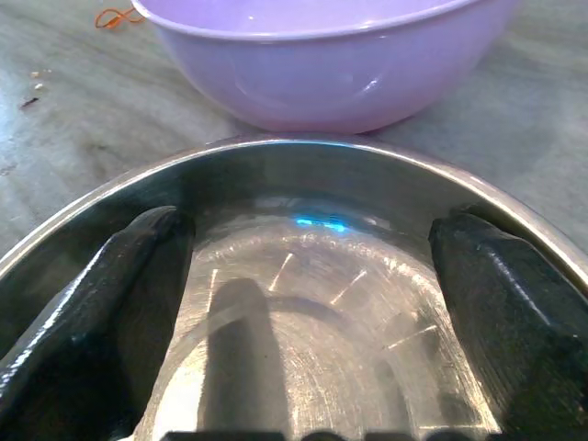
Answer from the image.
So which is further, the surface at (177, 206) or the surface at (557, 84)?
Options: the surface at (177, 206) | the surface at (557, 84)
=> the surface at (557, 84)
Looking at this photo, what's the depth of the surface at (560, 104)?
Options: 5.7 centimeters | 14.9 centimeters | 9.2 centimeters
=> 14.9 centimeters
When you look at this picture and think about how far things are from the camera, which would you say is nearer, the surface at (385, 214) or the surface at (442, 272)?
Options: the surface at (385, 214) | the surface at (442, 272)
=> the surface at (442, 272)
